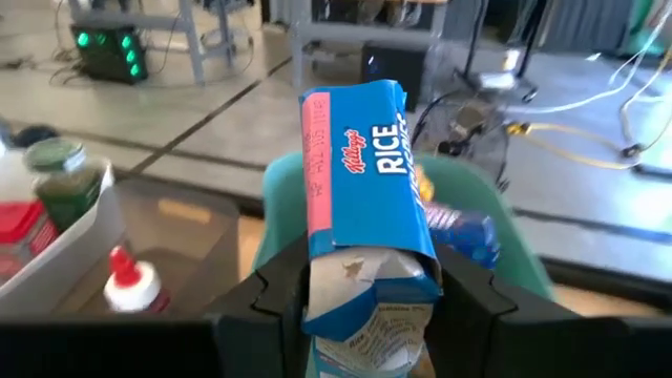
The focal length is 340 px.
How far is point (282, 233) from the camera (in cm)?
30.8
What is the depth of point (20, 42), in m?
3.513
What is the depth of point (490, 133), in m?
1.451
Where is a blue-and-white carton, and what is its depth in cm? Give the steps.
Position in the image: (374, 293)
Edges: (309, 229), (427, 228)
Size in pixels = √((427 - 309)² + (229 - 228)²) = 118 px
Real size ≈ 2.7 cm
Distance from the camera = focal length × real size / size in pixels = 340 × 2.7 / 118 = 7.8 cm
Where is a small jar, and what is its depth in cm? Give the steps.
Position in the image: (68, 172)
Edges: (45, 139), (87, 210)
Size in pixels = √((87 - 45)² + (210 - 139)²) = 82 px
Real size ≈ 7.5 cm
Distance from the camera = focal length × real size / size in pixels = 340 × 7.5 / 82 = 31.1 cm
